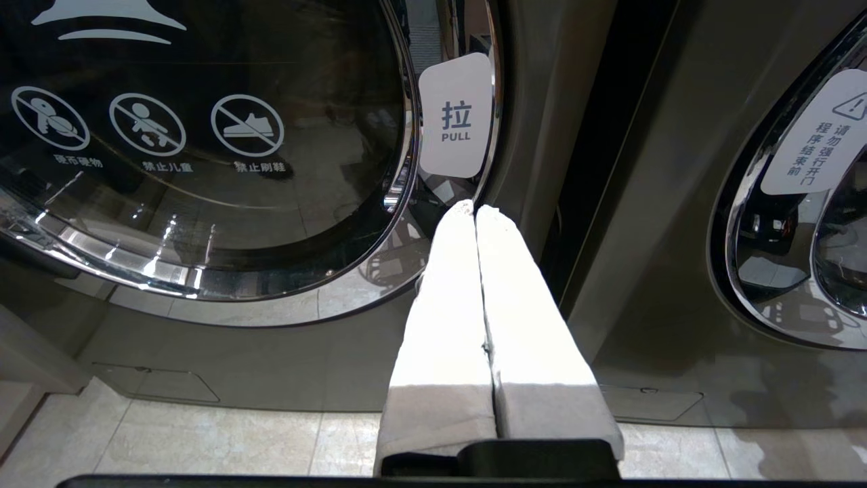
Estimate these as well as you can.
Could you estimate how far the washer at column 215, row 255 is from the camera?

About 17.7 inches

how wide would u say the white pull label at column 456, row 87 is

About 1.9 inches

Looking at this photo, what's the depth of the white pull label at column 456, row 87?

About 11.9 inches

